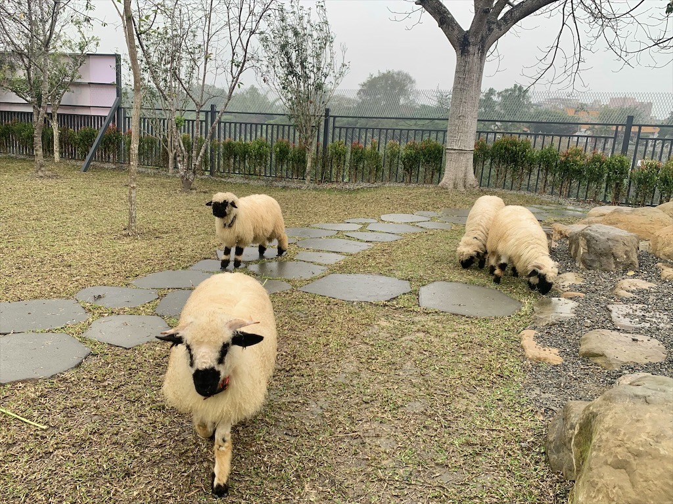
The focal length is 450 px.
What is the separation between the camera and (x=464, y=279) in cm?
489

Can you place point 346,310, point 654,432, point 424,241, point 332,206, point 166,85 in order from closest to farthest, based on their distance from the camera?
point 654,432 → point 346,310 → point 424,241 → point 332,206 → point 166,85

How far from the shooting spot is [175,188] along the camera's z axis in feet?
36.1

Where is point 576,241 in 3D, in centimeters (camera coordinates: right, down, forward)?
(287, -13, 537)

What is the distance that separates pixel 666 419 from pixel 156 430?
2.25m

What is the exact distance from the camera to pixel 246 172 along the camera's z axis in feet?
43.6

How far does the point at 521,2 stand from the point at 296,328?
995 centimetres

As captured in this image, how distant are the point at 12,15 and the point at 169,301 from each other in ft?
35.1

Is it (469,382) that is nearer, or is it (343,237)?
(469,382)

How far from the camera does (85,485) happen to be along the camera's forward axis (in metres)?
1.95

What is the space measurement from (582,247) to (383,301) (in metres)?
2.57

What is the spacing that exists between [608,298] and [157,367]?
3.87 metres

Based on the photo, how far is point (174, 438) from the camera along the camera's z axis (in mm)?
2281

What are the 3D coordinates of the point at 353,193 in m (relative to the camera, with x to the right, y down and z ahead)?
(0.44, -1.47, 11.20)

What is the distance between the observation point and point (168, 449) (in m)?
2.20

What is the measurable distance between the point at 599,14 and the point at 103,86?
15.1 m

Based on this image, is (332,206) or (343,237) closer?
(343,237)

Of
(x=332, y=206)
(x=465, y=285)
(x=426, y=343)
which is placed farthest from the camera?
(x=332, y=206)

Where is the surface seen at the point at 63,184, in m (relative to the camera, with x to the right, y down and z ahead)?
(-6.31, -1.56, 10.37)

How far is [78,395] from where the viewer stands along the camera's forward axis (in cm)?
254

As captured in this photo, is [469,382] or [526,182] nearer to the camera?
[469,382]

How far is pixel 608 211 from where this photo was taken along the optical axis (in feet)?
22.5

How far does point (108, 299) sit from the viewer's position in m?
3.84
